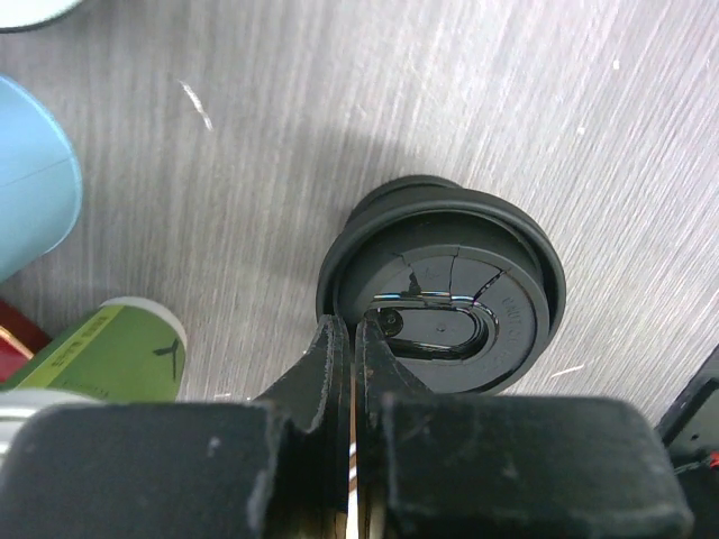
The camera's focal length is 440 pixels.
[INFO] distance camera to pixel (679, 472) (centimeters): 35.4
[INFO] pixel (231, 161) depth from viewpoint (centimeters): 23.3
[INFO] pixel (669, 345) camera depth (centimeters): 31.3
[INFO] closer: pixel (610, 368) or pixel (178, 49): pixel (178, 49)
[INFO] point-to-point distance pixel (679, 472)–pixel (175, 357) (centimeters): 39.5
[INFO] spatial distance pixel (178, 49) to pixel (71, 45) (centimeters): 4.8
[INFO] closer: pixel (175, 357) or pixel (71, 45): pixel (71, 45)
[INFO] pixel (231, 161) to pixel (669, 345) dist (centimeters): 32.0
